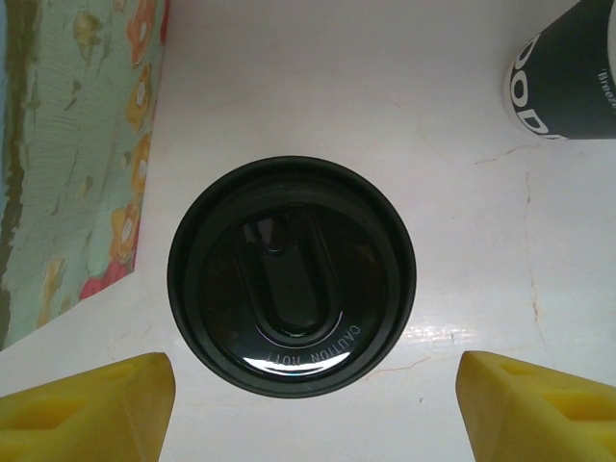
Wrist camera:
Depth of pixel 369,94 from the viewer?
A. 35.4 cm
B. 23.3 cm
B. 23.3 cm
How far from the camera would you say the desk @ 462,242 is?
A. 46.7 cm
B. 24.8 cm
B. 24.8 cm
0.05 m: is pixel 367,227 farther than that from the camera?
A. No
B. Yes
B. Yes
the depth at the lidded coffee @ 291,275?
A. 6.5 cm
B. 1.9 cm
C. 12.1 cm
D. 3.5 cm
C. 12.1 cm
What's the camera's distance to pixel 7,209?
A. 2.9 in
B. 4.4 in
B. 4.4 in
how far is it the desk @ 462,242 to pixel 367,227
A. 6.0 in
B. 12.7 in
A. 6.0 in
